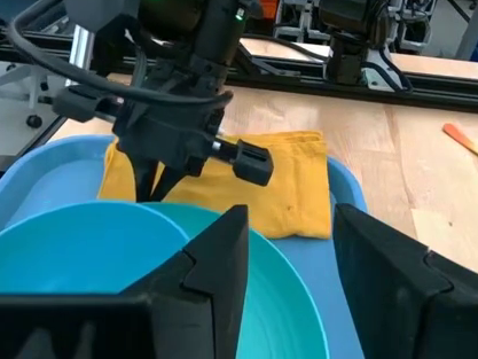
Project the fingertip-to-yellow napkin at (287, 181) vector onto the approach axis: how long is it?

I'd say 244 mm.

